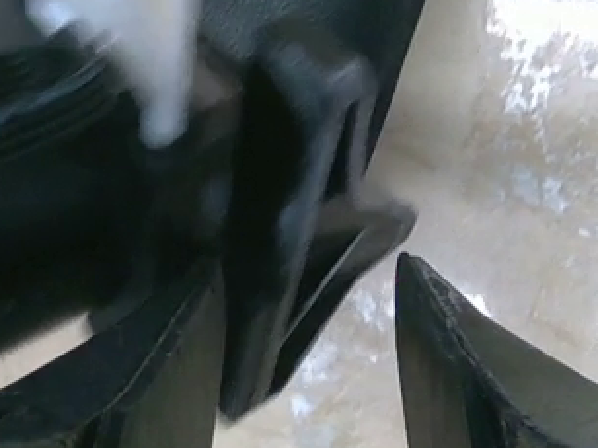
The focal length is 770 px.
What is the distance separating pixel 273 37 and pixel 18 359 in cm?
27.7

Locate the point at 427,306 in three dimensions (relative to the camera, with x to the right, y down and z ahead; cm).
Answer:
(1.9, 1.2, 11.3)

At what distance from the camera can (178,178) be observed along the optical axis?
132mm

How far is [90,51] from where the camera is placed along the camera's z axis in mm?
133

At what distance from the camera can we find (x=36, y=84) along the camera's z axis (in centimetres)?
13.4

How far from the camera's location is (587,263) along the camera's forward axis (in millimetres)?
277

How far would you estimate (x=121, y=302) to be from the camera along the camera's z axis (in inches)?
6.10

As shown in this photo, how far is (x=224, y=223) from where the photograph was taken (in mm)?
152

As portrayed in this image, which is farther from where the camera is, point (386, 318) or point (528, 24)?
point (386, 318)

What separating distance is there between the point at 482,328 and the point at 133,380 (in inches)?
1.85

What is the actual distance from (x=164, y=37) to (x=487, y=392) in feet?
0.225

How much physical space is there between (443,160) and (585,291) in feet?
0.231

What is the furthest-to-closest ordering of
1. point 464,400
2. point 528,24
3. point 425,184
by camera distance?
point 425,184, point 528,24, point 464,400

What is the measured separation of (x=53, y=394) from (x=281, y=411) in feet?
0.814

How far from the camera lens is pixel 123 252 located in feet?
0.477

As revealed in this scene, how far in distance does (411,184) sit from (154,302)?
0.617 feet

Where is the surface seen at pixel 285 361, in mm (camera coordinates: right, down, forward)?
(-3, 34, 194)

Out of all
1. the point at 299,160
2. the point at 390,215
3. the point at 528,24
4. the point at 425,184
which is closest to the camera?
the point at 299,160

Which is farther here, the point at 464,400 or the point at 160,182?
the point at 160,182

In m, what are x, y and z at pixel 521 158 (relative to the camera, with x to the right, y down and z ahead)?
(0.081, -0.024, 0.278)

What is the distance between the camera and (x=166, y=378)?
9.2 cm

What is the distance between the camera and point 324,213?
17.5cm

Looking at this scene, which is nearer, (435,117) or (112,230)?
(112,230)
